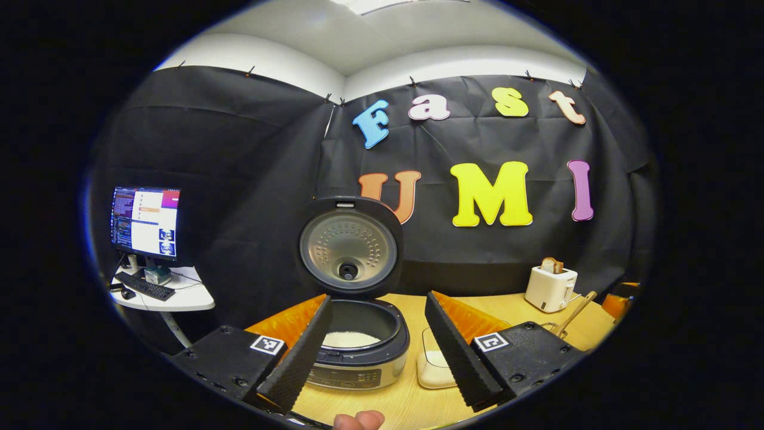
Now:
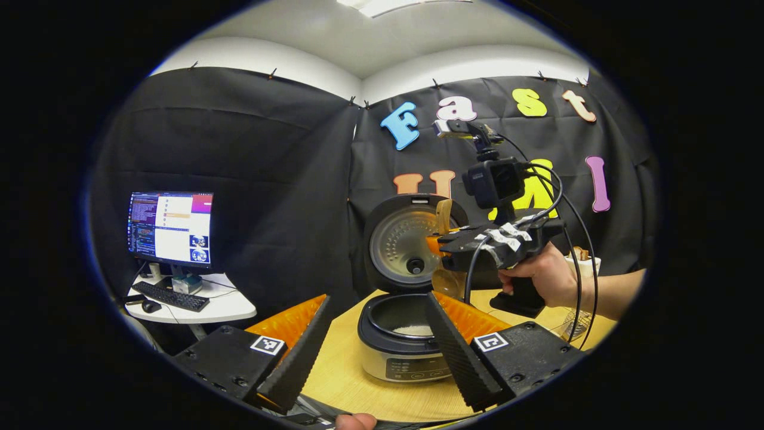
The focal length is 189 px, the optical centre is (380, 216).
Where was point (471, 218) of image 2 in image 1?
[431, 222]
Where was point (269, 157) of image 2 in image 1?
[238, 154]
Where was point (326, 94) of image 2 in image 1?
[302, 92]
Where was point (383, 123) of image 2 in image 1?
[355, 121]
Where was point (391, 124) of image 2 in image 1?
[362, 122]
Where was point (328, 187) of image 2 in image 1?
[294, 184]
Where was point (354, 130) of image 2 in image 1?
[327, 128]
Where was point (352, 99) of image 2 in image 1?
[328, 96]
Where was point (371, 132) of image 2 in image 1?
[343, 130]
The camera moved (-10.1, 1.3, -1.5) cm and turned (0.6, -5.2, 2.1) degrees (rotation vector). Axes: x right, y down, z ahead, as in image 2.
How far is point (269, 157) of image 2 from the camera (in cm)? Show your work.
Match in image 1: (238, 154)
Lens distortion: too large to triangulate
Depth: about 74.0 cm
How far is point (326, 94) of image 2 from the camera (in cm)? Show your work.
Match in image 1: (302, 92)
Lens distortion: too large to triangulate
Depth: about 93.6 cm
